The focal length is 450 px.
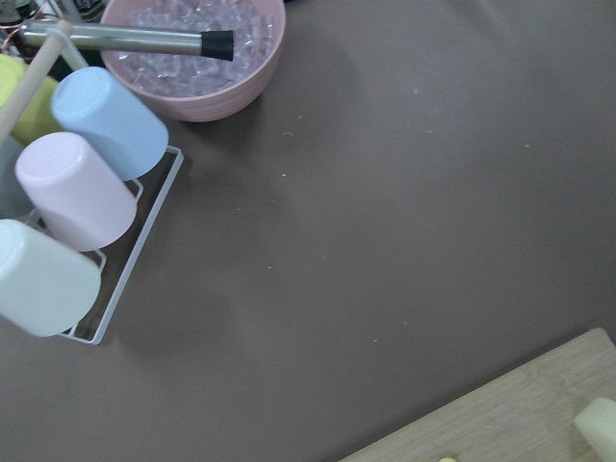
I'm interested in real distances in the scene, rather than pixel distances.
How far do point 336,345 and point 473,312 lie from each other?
0.146 m

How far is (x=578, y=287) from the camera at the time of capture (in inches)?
18.52

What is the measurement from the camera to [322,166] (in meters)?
0.526

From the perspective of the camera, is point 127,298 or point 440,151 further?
point 440,151

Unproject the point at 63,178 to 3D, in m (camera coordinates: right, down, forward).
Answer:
(-0.188, -0.042, 0.343)

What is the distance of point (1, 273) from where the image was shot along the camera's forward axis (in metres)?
0.316

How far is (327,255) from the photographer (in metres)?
0.488

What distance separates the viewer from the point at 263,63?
1.510 ft

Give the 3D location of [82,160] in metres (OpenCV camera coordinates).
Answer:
(-0.176, -0.057, 0.348)

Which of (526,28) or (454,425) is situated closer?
(454,425)

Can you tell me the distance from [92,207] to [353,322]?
0.268m

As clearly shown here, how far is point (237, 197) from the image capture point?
514 mm

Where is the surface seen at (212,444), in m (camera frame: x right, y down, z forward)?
(-0.091, 0.200, 0.424)

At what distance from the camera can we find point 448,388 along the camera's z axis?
1.434 ft

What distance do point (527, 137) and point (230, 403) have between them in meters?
0.451

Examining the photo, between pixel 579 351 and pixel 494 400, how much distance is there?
9.9 cm

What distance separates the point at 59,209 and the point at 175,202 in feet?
0.539

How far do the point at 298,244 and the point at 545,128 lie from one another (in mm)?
330

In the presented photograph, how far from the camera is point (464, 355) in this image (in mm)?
448

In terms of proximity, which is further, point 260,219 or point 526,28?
point 526,28

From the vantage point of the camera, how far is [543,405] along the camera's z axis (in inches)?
16.35

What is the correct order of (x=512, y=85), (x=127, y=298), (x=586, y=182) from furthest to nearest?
1. (x=512, y=85)
2. (x=586, y=182)
3. (x=127, y=298)

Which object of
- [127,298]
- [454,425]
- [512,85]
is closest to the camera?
[454,425]
